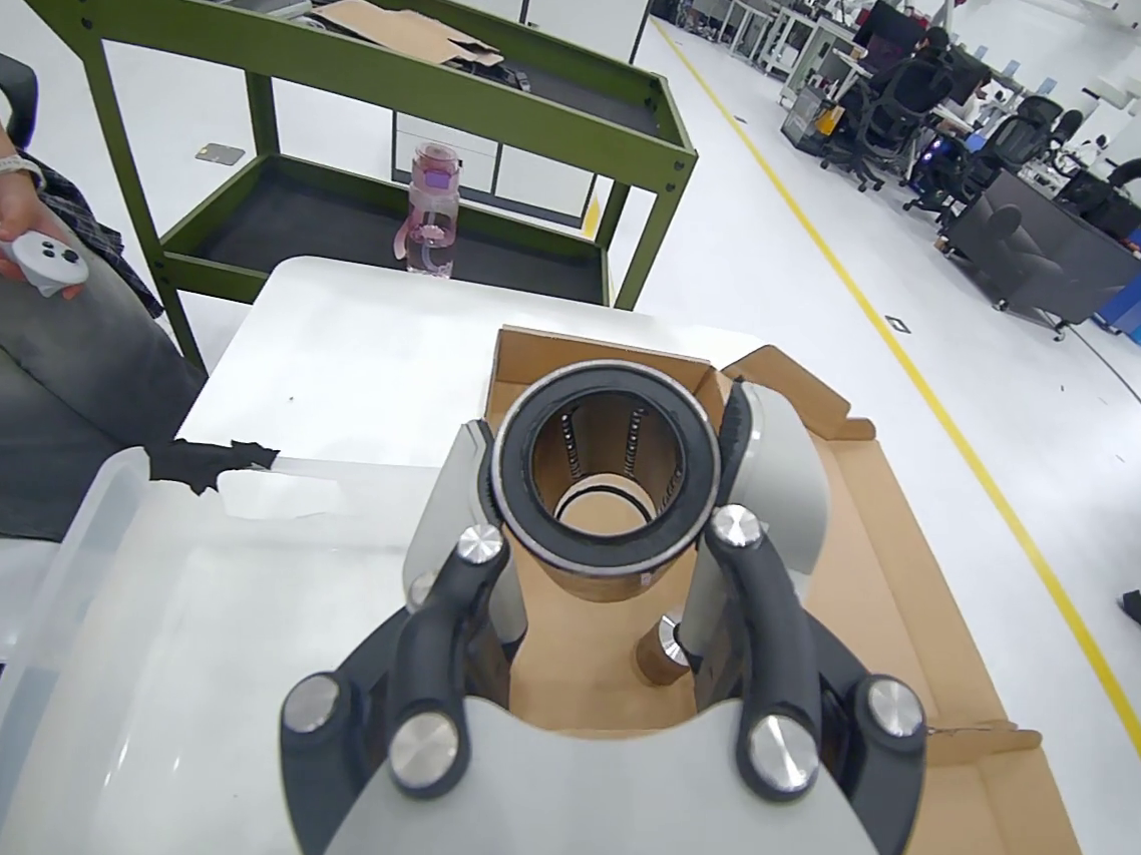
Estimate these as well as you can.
Quick one: depth of the bearing at <608, 377>? Report lengths in centimetres. A rough figure will do.
About 11cm.
Can I get the width of the bearing at <608, 377>? Report lengths in centimetres. A rough figure will do.
About 5cm.
